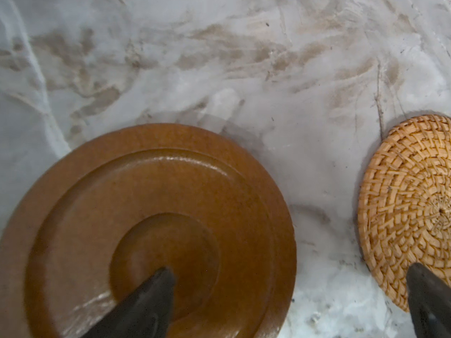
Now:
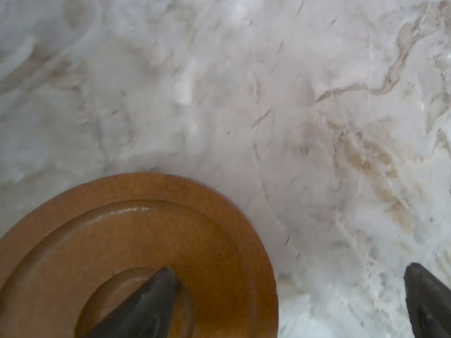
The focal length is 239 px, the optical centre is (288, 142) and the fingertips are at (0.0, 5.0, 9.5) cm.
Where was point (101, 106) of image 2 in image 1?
out of view
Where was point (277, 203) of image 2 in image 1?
out of view
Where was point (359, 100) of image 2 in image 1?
out of view
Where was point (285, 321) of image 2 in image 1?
[404, 46]
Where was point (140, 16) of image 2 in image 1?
out of view
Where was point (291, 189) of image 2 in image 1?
out of view
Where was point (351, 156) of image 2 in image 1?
out of view
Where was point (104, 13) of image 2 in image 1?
out of view
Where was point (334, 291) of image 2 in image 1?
[436, 37]
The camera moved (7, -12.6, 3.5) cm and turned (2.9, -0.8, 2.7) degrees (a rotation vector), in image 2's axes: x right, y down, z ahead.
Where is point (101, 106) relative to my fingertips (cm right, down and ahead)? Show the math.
Same point in image 1: out of view, so can't triangulate
Depth: about 10.5 cm
Right of the camera = (x - centre x) * depth / focal length = (101 - 288) * 10.5 / 239 = -8.2 cm
Down from the camera = (y - centre y) * depth / focal length = (106 - 142) * 10.5 / 239 = -1.6 cm
From the fingertips = (right, down, depth) - fingertips = (-8.2, -1.6, 10.5) - (0.0, 5.0, 9.5) = (-8.2, -6.6, 1.0) cm
Between the fingers? no
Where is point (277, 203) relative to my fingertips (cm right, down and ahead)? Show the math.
Same point in image 1: out of view, so can't triangulate
Depth: about 11.6 cm
Right of the camera: about -0.6 cm
Down from the camera: about 2.8 cm
From the fingertips = (right, down, depth) - fingertips = (-0.6, 2.8, 11.6) - (0.0, 5.0, 9.5) = (-0.6, -2.2, 2.1) cm
Between the fingers? no
